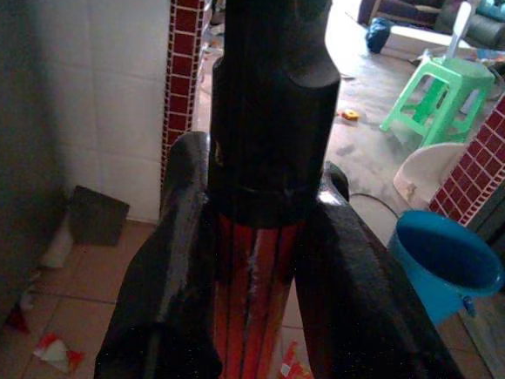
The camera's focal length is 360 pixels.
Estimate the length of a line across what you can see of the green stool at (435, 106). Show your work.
Physical size: about 39.3 cm
Endpoints: (421, 135), (461, 59)
Size in the image = sqrt((461 - 421)^2 + (135 - 59)^2) = 86 px
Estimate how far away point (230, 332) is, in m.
0.092
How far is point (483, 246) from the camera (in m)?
0.887
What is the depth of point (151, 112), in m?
0.858
